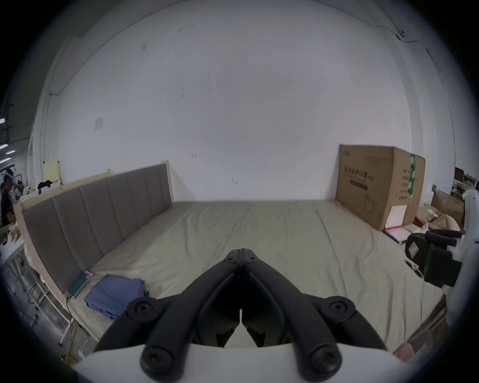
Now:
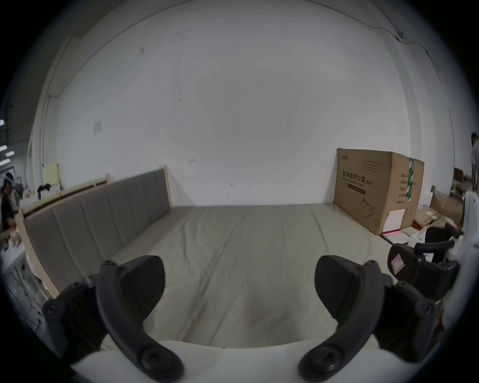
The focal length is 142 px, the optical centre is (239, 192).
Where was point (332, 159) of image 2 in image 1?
[334, 156]
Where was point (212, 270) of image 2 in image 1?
[215, 263]
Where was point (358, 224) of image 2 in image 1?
[361, 220]
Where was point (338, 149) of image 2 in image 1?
[340, 146]
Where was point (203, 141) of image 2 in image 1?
[206, 136]
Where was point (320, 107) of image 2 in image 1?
[323, 103]
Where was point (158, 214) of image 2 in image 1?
[159, 209]
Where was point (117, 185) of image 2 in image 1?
[118, 177]
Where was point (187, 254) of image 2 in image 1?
[189, 247]
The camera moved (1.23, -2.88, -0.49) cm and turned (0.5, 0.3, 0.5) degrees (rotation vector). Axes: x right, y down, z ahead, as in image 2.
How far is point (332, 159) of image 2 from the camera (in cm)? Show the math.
In image 1: (334, 156)
Lens distortion: too large to triangulate
Depth by eye: about 104.0 cm
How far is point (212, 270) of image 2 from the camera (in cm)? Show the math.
In image 1: (215, 263)
Lens distortion: too large to triangulate
Depth by eye: about 49.7 cm
